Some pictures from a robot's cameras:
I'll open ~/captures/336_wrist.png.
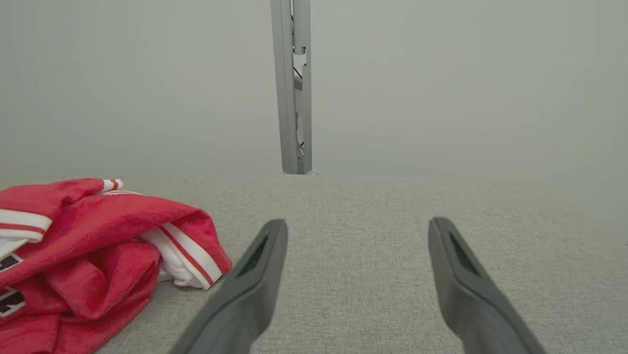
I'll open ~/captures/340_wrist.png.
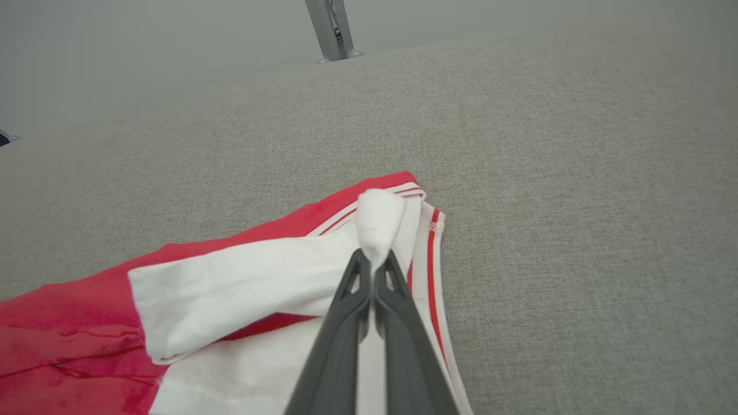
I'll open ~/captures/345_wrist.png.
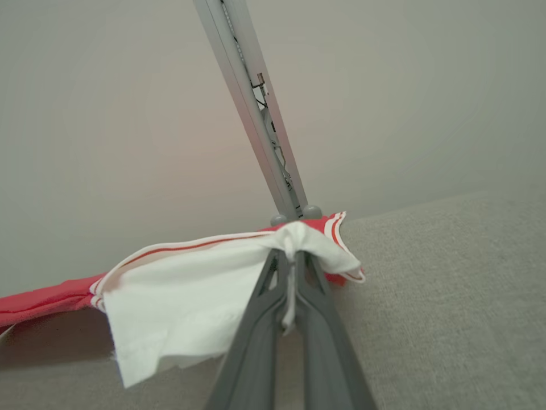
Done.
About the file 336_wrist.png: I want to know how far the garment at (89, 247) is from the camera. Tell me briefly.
Its depth is about 23.1 cm.

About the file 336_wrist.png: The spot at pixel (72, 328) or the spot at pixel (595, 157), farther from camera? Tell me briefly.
Probably the spot at pixel (595, 157).

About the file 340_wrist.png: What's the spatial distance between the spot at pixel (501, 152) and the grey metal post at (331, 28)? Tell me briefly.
That's roughly 50.4 cm.

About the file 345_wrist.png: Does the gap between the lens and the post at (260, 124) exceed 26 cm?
yes

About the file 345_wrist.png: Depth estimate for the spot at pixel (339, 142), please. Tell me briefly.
Approximately 49.2 cm.

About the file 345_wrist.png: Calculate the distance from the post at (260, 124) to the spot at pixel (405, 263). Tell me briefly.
About 33.9 cm, straight-line.

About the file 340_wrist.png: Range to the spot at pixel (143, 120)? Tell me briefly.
It's about 32.7 cm away.

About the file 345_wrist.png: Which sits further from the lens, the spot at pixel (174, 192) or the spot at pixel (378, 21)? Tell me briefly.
The farther one is the spot at pixel (174, 192).

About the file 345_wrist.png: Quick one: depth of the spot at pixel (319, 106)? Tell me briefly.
Roughly 46.5 cm.

